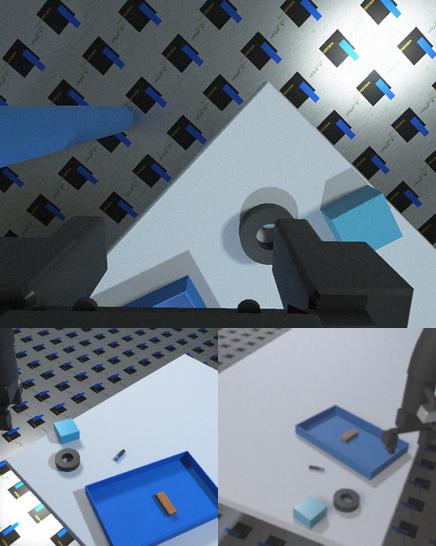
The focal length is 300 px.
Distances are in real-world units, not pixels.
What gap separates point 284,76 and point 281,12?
203 mm

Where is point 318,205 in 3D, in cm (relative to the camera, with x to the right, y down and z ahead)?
(11.9, 4.9, 36.2)

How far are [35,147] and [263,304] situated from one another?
41.3 centimetres

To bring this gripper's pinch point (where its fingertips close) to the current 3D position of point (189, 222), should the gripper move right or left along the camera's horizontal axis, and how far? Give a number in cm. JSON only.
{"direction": "left", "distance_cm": 2.3}

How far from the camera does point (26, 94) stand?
1.038m

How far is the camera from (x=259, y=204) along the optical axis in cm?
36.1

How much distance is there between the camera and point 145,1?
99.0cm

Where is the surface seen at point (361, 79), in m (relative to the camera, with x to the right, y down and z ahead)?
(0.495, -0.291, 1.048)

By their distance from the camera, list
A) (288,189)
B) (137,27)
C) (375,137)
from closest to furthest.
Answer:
(288,189) < (137,27) < (375,137)

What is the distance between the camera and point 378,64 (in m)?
1.040

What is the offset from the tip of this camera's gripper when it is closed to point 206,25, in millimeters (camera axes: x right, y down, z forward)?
(-26, -486, 891)

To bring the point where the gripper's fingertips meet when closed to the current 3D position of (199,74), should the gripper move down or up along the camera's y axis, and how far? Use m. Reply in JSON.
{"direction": "up", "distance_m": 0.334}

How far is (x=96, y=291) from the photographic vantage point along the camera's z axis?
14.90 inches

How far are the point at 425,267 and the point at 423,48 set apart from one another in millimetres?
943

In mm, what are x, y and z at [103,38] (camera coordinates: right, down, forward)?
(-380, -414, 1009)

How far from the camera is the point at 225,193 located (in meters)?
0.358

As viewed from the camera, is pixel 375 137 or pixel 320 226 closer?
pixel 320 226

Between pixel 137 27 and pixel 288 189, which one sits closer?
pixel 288 189

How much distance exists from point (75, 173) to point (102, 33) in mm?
490

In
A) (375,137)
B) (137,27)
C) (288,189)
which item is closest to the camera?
(288,189)

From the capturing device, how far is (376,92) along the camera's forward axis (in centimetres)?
105.8

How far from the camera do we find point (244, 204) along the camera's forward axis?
36.1cm

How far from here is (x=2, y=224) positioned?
112.3 centimetres

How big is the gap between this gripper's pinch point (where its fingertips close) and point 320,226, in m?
0.288

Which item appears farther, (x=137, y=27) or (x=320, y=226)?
(x=137, y=27)

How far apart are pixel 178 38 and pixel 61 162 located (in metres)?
0.596

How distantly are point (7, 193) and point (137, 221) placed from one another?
3.264ft
